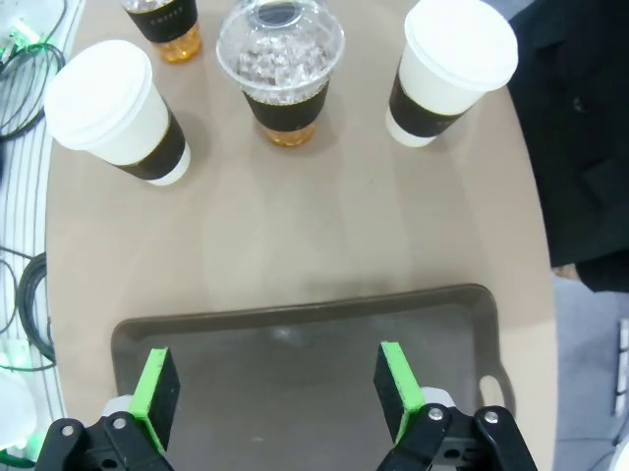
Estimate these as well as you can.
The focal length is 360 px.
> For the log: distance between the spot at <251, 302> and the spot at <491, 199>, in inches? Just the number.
11.2
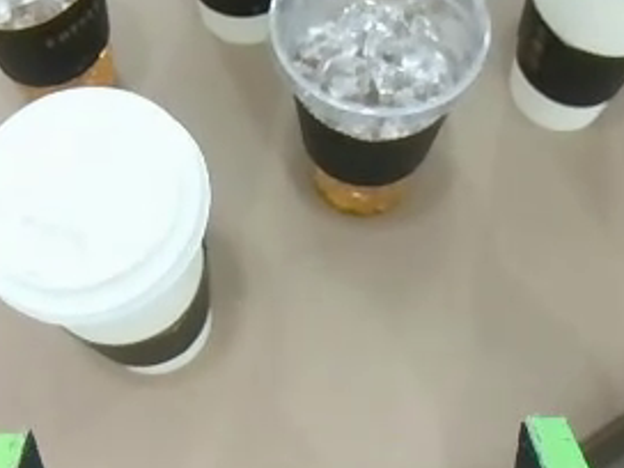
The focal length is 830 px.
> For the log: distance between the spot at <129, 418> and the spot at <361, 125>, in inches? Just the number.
7.8
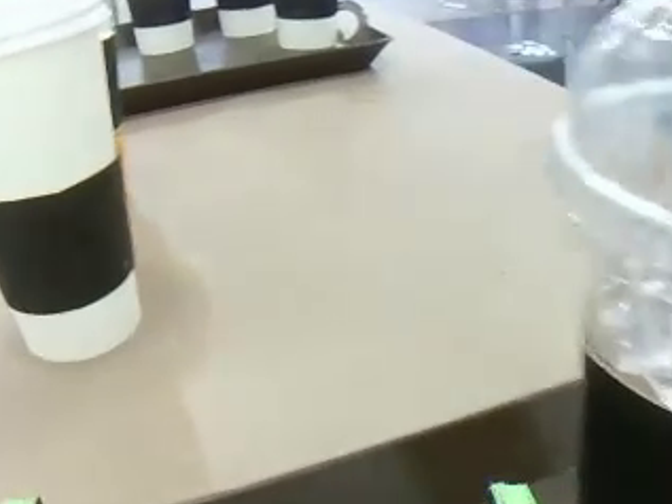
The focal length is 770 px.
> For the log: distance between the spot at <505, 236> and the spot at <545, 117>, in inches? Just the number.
7.9
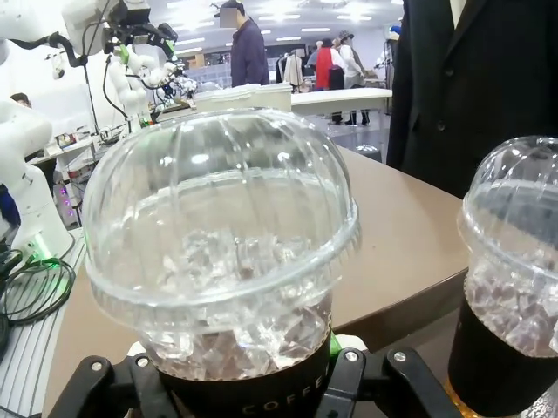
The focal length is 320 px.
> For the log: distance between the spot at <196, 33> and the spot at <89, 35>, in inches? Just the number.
225.3
